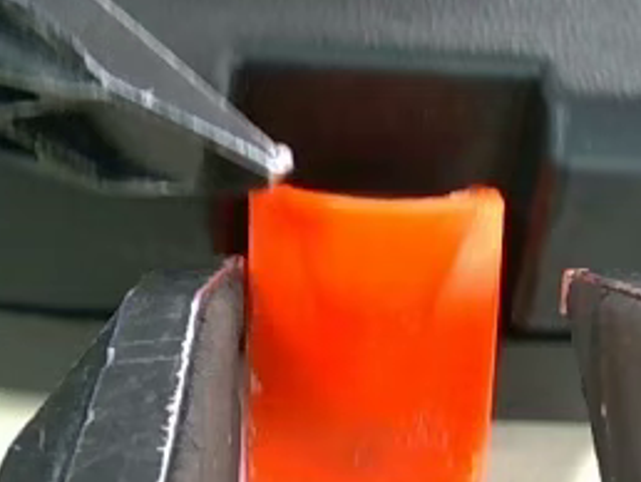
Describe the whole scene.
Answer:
A glossy orange piece with a slightly curved top edge stands out in the middle of the view. Behind it is a dark grey surface with a recessed rectangular opening, and dark, worn-looking parts come in from the left and right sides. Pale areas show near the bottom corners, and the image is rather blurry.
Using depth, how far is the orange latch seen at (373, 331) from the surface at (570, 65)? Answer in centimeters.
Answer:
4.0
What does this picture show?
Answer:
It is a blurry close-up of a bright orange, smooth piece between dark gripper parts, in front of a dark surface with a rectangular opening.
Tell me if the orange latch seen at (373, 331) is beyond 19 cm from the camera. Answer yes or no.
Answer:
no
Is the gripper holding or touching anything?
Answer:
The orange piece is between the gripper's jaws, but it isn't clear whether they are touching it.
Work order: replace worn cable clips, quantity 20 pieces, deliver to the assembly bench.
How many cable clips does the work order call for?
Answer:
20 pieces
